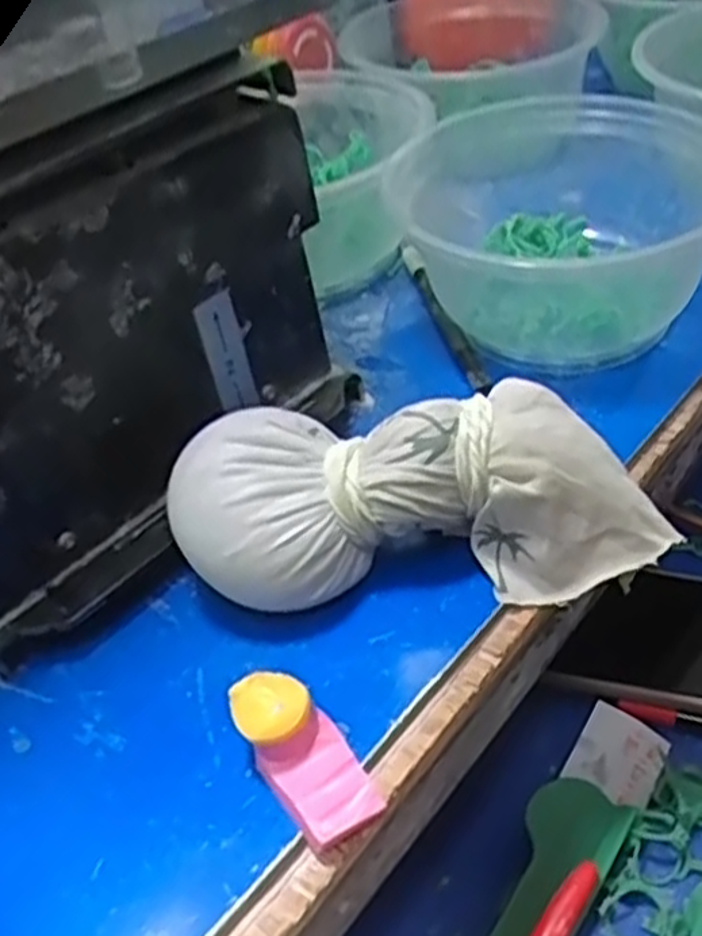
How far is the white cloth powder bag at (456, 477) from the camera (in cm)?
27.5
